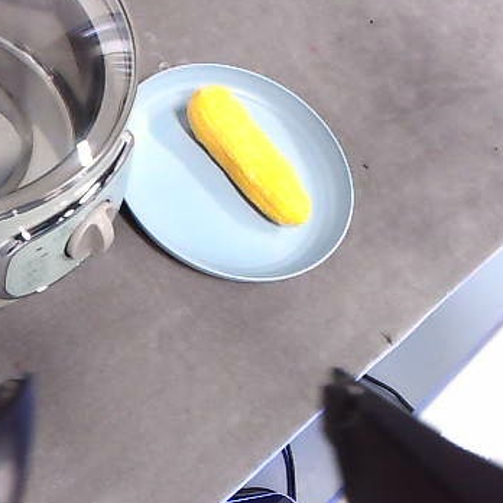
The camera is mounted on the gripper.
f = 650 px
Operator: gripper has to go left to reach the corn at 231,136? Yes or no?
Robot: No.
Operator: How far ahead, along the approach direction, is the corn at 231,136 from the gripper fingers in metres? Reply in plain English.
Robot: In the pointing direction, the distance still to close between the jaws and the corn at 231,136 is 0.394 metres.
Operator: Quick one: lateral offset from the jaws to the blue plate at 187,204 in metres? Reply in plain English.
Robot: Measured left/right from the fingertips, the blue plate at 187,204 sits 0.006 metres right.
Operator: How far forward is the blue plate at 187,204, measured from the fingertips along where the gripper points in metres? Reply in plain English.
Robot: Moving straight along its axis, the tool tip reaches the level of the blue plate at 187,204 after 0.372 metres.
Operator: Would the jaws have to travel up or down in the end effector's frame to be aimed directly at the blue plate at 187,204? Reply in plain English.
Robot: In the gripper's frame, pointing straight at the blue plate at 187,204 requires the gripper to move down.
